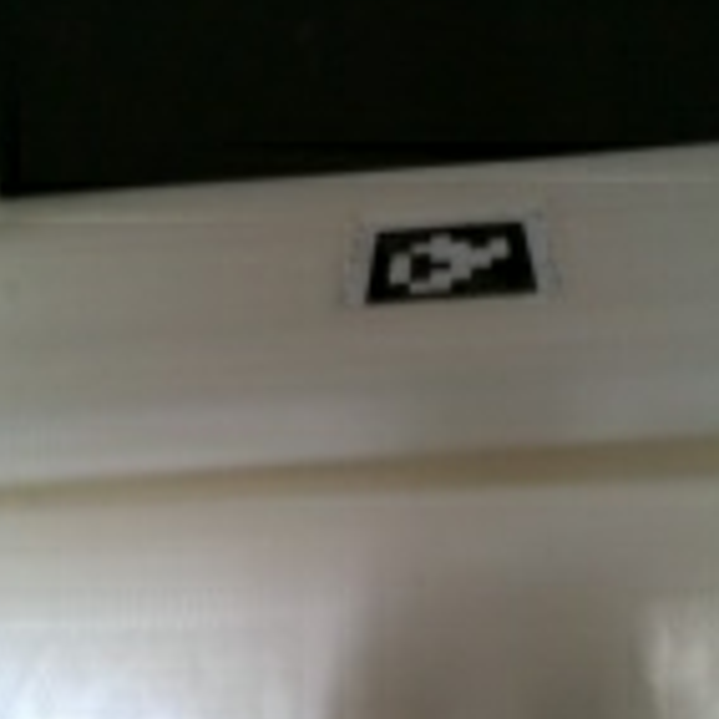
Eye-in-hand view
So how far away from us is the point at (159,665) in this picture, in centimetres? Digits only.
7.5
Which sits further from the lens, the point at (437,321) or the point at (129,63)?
point at (129,63)
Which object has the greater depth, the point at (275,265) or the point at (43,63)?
point at (43,63)
